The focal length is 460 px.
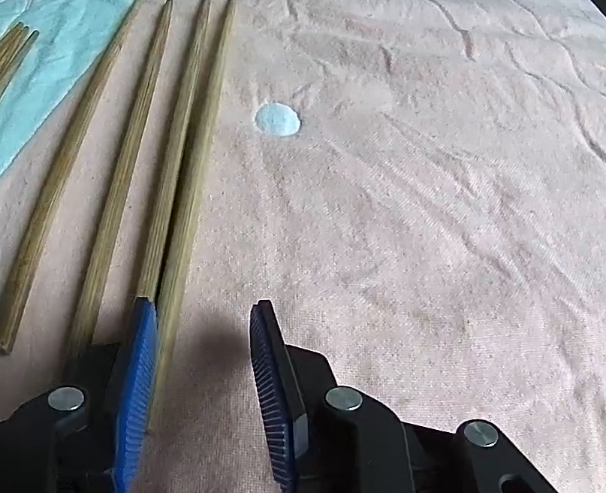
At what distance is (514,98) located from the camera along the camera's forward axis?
0.684 ft

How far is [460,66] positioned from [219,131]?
0.430 feet

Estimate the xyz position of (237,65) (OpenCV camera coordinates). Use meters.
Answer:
(-0.030, -0.089, 0.214)

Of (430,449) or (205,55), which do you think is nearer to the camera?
(430,449)

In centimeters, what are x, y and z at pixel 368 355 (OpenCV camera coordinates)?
(2.0, 3.2, 13.6)

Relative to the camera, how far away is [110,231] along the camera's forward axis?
15.1 cm

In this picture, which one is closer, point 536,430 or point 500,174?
point 536,430

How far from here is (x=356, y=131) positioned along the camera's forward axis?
19.0cm

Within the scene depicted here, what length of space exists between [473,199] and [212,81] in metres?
0.127

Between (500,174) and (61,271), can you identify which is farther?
(500,174)

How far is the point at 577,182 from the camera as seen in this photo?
0.180 m

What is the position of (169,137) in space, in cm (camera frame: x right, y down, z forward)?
(-5.4, -4.4, 18.0)

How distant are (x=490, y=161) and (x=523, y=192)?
0.063 ft

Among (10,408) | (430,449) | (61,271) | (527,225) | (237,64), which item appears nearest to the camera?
(430,449)

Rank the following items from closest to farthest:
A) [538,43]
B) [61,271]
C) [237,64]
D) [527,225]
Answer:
1. [61,271]
2. [527,225]
3. [237,64]
4. [538,43]

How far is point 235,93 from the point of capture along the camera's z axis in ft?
0.659

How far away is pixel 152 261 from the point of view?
0.147 meters

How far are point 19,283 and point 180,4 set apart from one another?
201mm

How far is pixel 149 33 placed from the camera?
0.232 meters

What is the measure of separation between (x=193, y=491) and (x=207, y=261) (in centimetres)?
7.4

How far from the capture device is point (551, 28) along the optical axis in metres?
0.255

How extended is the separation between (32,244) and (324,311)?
103 millimetres

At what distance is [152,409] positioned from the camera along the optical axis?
4.80 inches
